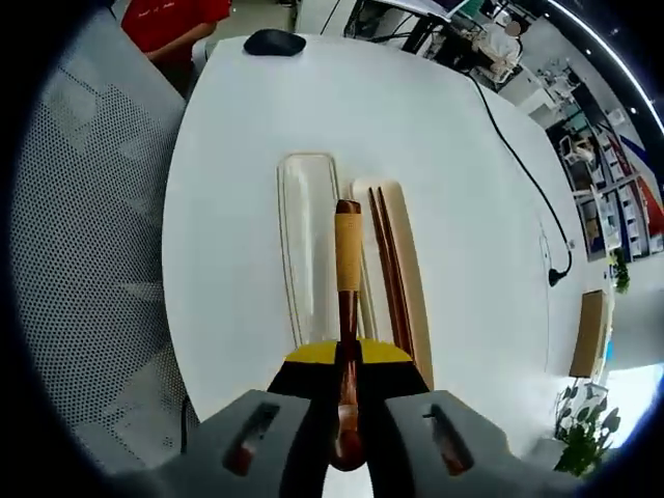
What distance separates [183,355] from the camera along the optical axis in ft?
0.444

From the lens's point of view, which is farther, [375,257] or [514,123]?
[514,123]

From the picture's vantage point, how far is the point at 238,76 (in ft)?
0.696

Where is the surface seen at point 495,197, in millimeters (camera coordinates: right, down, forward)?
(240, -72, 280)

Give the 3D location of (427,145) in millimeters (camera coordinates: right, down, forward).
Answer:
(114, -131, 259)

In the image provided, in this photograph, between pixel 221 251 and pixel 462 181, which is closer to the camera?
pixel 221 251

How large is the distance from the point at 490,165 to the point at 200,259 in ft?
1.397

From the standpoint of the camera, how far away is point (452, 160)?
10.50 inches

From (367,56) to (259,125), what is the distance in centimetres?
26.4

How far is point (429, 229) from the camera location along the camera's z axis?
0.226m

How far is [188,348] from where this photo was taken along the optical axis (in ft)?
0.455

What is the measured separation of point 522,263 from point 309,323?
0.338 meters

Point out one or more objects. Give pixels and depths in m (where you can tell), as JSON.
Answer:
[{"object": "black mouse", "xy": [274, 42]}, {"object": "cutlery case", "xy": [407, 270], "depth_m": 0.191}, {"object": "wooden utensil", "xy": [348, 311], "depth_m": 0.122}, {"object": "white bench", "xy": [239, 208], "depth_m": 0.179}, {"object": "clear lid", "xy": [306, 239]}]

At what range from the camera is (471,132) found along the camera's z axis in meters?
0.307

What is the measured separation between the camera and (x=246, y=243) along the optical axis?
0.572 feet

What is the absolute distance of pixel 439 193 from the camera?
0.796ft

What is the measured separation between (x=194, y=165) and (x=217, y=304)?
0.139 metres

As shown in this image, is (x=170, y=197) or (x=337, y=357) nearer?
(x=337, y=357)
